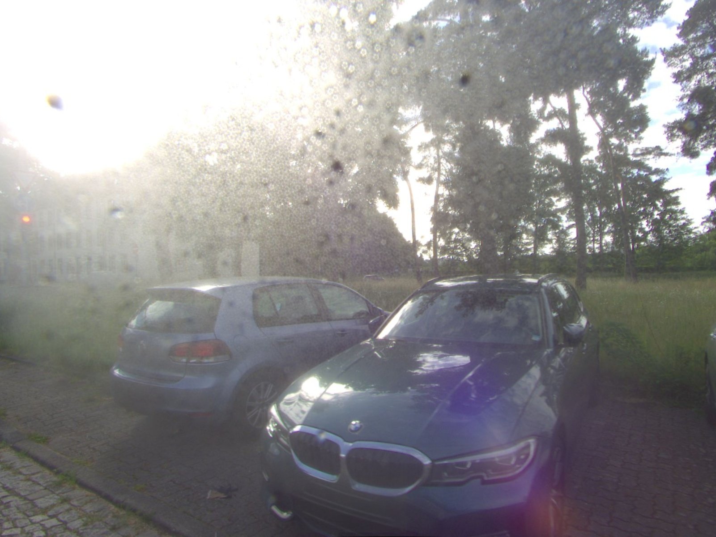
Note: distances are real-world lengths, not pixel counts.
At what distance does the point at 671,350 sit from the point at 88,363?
25.9 ft

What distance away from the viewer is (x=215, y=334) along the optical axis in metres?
3.92

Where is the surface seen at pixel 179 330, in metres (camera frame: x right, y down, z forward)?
(-1.57, 0.53, 4.00)

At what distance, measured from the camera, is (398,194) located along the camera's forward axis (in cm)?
2335

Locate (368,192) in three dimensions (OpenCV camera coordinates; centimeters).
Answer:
(55, -362, 2192)

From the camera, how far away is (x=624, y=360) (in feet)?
15.9

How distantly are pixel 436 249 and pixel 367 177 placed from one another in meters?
42.0

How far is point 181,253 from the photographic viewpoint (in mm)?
56768

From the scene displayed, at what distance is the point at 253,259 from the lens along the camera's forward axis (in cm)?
6590

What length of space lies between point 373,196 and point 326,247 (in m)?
5.78

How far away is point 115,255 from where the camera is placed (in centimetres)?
5863

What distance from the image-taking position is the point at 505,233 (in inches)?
406

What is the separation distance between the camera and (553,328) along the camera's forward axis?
3.22 metres

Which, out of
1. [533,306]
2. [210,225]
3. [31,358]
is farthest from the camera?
[210,225]

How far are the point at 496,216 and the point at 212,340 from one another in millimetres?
6488

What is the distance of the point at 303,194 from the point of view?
22.3m

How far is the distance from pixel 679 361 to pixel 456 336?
112 inches

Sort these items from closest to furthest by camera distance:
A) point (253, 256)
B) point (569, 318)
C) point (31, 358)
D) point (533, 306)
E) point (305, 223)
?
1. point (569, 318)
2. point (533, 306)
3. point (31, 358)
4. point (305, 223)
5. point (253, 256)

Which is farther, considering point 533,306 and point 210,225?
point 210,225

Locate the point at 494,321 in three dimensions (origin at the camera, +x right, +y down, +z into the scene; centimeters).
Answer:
(164, 61, 513)

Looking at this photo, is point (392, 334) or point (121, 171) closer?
point (392, 334)

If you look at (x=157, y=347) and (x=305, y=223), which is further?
(x=305, y=223)

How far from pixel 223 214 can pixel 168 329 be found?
3055 cm
